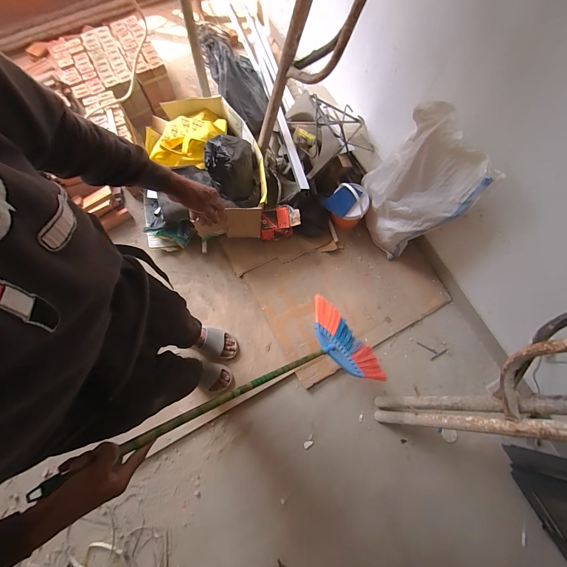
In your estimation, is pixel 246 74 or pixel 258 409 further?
pixel 246 74

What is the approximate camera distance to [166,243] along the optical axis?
1244 millimetres

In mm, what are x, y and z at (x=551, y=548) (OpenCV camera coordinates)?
(958, 949, 995)

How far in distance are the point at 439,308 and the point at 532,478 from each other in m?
0.673

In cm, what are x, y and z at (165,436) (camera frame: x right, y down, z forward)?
(-45.6, 59.2, 107.4)

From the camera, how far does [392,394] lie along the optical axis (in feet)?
3.783

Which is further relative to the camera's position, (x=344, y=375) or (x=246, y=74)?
(x=246, y=74)

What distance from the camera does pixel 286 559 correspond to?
100.0 cm

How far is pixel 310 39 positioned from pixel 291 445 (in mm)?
1814

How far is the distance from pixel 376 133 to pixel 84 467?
4.988ft

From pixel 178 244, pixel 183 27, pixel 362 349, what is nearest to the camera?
pixel 362 349

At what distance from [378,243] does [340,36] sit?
755mm

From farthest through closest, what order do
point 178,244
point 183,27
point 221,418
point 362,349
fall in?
point 183,27 > point 178,244 > point 221,418 > point 362,349

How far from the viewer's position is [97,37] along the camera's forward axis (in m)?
1.229

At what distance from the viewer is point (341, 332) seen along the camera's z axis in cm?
98.3

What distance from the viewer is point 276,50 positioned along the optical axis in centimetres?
151.7

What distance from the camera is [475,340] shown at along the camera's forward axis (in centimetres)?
121.8

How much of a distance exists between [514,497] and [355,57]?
1.814m

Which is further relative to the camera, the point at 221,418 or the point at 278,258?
the point at 278,258

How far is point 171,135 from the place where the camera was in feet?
3.740

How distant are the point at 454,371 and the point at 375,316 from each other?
1.296 feet

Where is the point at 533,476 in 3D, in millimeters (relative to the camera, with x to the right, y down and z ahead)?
(904, 697, 1006)

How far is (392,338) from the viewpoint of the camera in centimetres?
120.9
